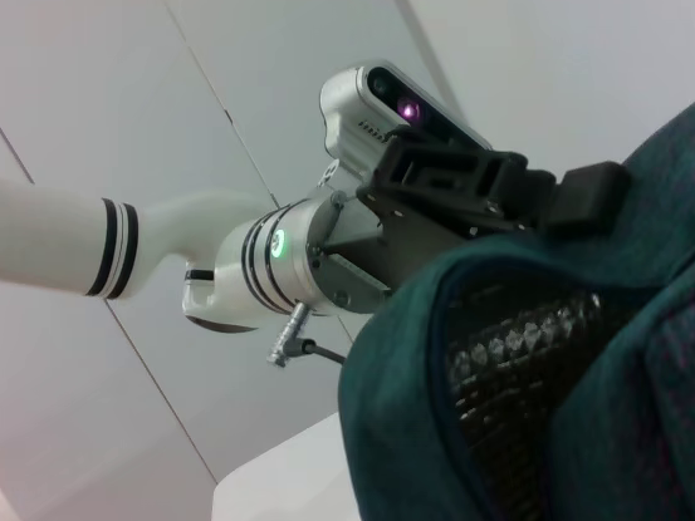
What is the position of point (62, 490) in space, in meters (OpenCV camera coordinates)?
(-0.526, 0.425, 1.417)

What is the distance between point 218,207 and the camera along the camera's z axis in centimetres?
43.8

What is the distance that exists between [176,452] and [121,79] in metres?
0.680

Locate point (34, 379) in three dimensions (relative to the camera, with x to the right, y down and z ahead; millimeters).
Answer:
(-559, 214, 1375)

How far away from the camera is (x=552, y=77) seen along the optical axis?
93.2 cm

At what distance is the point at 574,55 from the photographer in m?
0.858

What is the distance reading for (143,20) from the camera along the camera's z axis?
132.1cm

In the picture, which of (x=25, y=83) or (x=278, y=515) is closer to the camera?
(x=278, y=515)

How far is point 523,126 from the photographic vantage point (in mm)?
1091

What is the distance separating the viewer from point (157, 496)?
143.6 centimetres

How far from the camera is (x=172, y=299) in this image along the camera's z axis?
137.7cm

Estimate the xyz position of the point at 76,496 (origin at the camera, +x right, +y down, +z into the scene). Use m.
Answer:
(-0.503, 0.438, 1.422)

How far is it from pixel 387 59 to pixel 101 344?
0.720 m

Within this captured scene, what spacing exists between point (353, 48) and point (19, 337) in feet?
2.558

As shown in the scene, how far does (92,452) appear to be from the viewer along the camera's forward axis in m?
1.407

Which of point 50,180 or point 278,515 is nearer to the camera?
point 278,515

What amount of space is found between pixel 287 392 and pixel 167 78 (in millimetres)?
601

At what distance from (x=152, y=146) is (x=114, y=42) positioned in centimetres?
18.4

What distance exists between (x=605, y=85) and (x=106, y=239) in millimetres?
608

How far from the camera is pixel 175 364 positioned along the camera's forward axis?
1.392m
